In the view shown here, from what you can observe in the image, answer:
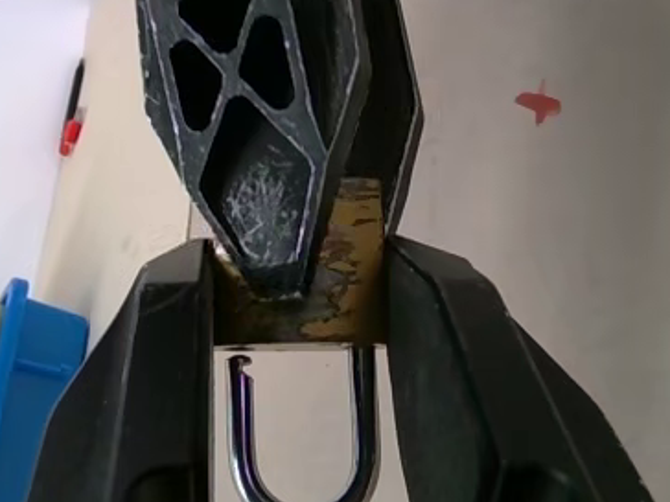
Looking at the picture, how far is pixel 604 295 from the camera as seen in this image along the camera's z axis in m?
0.162

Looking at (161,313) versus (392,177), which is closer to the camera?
(161,313)

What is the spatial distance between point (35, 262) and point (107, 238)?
0.221 meters

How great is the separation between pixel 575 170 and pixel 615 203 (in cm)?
1.5

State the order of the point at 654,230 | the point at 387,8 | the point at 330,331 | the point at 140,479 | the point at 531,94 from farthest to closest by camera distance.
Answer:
the point at 531,94 → the point at 654,230 → the point at 387,8 → the point at 330,331 → the point at 140,479

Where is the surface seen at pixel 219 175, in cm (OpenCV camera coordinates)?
(-1.4, -0.9, 8.8)

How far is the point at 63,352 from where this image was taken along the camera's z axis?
46.8 cm

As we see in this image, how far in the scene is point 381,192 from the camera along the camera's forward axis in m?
0.105

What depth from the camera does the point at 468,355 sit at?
2.80 inches

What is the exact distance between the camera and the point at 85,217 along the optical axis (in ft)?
1.971

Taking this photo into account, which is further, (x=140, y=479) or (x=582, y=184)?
(x=582, y=184)

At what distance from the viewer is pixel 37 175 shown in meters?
0.750

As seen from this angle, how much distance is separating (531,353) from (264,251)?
0.105 ft

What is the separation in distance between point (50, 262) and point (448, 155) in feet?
1.792

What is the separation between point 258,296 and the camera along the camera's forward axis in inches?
3.42

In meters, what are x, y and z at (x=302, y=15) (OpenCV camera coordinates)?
(-0.003, -0.026, 0.078)

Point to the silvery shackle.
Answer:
[297, 455]

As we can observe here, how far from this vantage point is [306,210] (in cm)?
8.6
